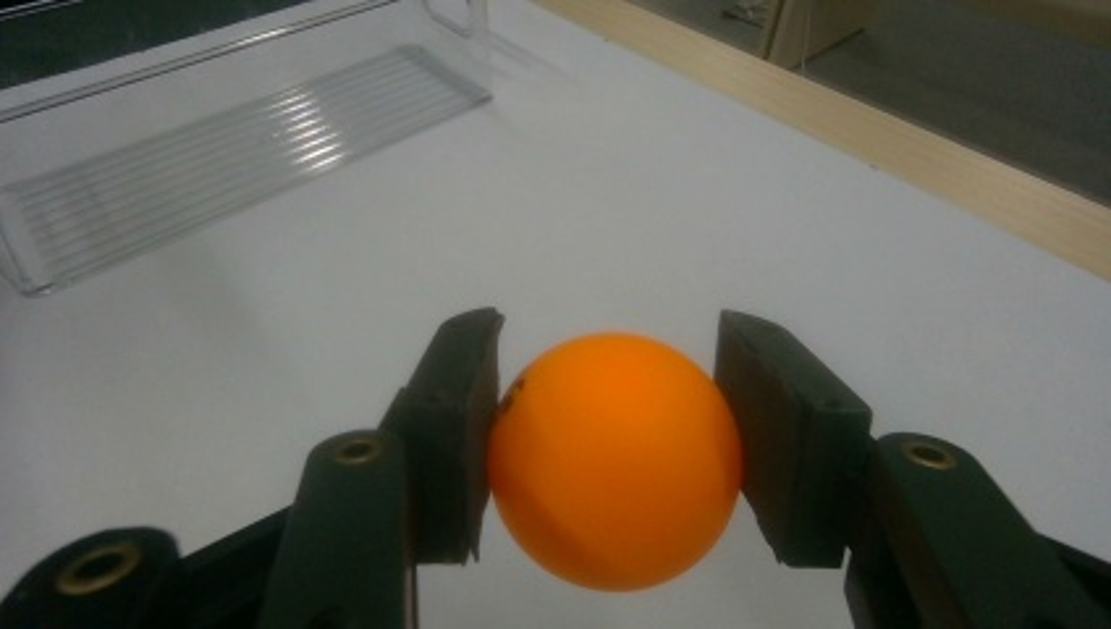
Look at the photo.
Does the width of the orange ball @ (614, 438) exceed 0.6 inches?
Answer:
yes
What is the distance between the camera and the orange ball @ (614, 438)?
Answer:
~3.0 inches
